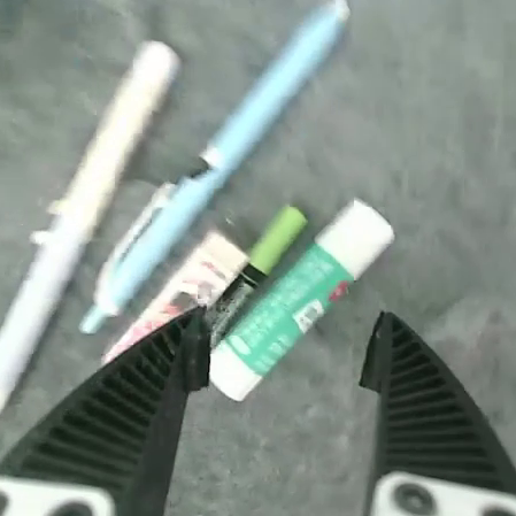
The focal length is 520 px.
Figure out the length of the green-and-white glue stick at (302,298). Answer in inches. 3 in.
the depth at the green-and-white glue stick at (302,298)? Answer in inches. 7 in.
From this vantage point, how far off is the green-capped marker at (264,253)? Answer in inches. 7 in.
Measured side to side, is the green-and-white glue stick at (302,298) larger than 0.37 in? Write 1 for yes and 0 for no. 1
